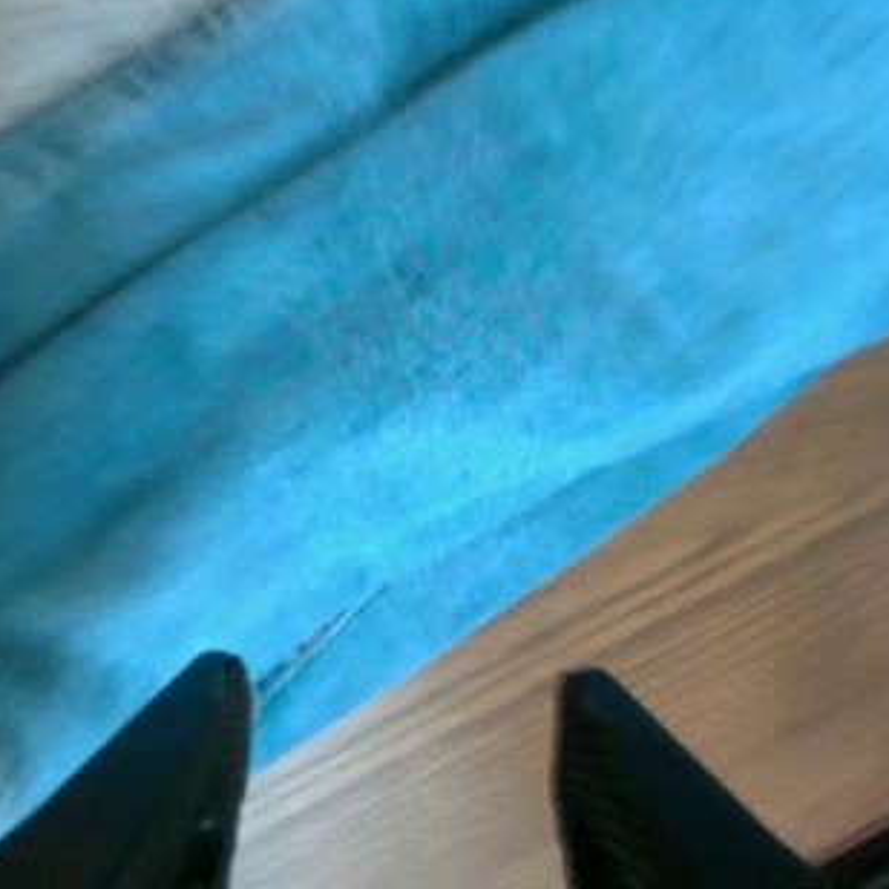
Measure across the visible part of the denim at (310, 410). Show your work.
Physical size ≈ 20.1 cm
Opposite edges: (96, 81), (457, 636)
Apparent size = √((457 − 96)² + (636 − 81)²) = 662 px
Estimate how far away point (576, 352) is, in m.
0.278
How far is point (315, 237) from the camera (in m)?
0.243
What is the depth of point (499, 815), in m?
0.363
